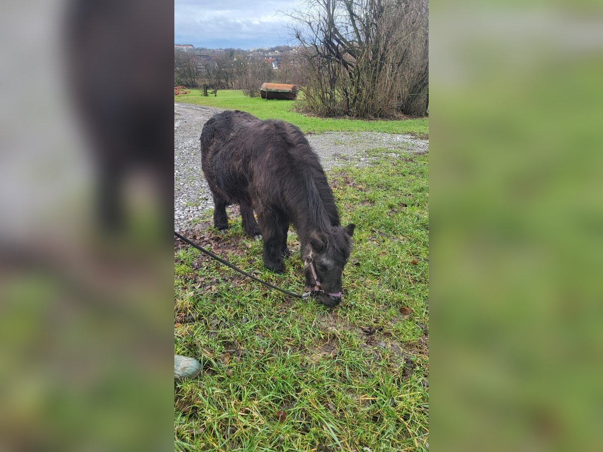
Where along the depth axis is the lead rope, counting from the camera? Looks like 1.89 metres.
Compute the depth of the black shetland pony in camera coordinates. It's about 2.16 metres away.
